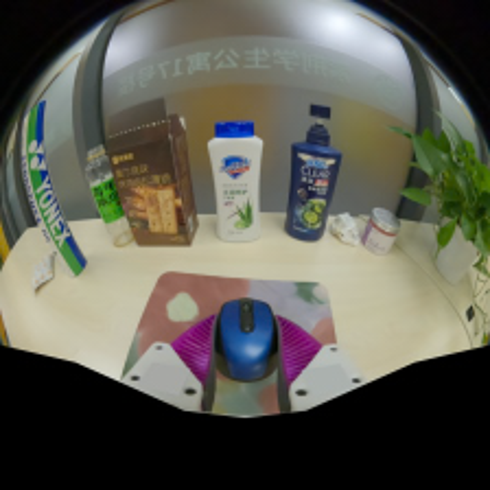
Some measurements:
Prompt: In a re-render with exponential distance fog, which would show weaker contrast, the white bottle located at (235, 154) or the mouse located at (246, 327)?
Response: The white bottle

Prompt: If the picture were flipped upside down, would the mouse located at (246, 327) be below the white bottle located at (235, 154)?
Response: No

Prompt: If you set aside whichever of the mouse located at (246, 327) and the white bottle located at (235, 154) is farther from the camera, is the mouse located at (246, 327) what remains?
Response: Yes

